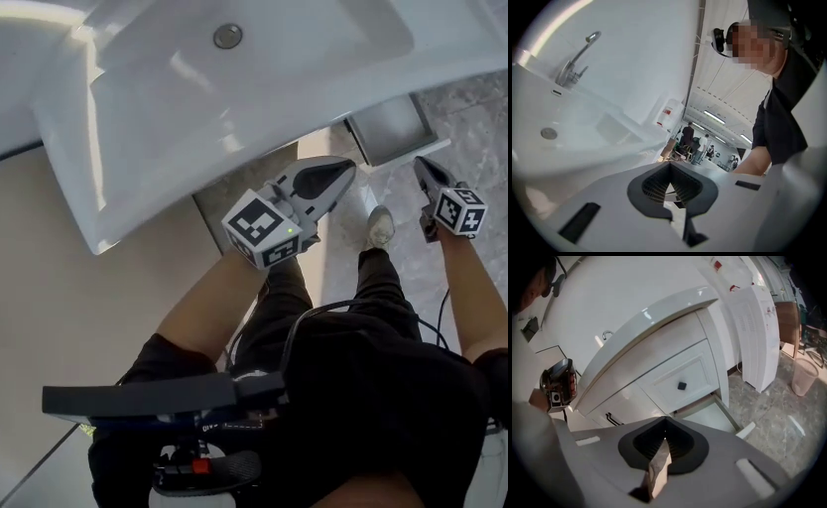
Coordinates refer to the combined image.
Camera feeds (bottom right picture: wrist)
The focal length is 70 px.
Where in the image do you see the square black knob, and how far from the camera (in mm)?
(681, 385), 277 mm

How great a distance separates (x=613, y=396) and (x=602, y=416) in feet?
0.788

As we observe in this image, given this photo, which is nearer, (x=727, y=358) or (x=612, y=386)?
(x=612, y=386)

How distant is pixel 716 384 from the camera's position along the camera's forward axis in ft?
1.002

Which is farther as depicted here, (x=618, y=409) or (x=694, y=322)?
(x=618, y=409)

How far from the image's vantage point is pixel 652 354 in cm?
22.8

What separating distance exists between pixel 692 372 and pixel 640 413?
1.003ft

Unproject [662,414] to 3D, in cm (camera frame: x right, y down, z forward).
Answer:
(-2.7, 17.0, 35.7)

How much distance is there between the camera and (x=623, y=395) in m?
0.285

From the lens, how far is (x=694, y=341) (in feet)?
0.729

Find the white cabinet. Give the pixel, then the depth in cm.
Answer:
(660, 361), 24.2 cm

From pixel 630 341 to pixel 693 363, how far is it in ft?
0.699

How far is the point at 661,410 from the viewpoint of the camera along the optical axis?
1.123 feet

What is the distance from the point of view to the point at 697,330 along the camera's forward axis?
205mm

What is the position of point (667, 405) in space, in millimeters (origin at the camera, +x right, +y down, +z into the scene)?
(-2, 117, 334)

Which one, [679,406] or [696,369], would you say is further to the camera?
[679,406]

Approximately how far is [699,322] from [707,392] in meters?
0.285

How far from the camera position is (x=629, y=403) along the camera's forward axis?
30.8 centimetres

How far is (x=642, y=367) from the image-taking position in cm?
24.4
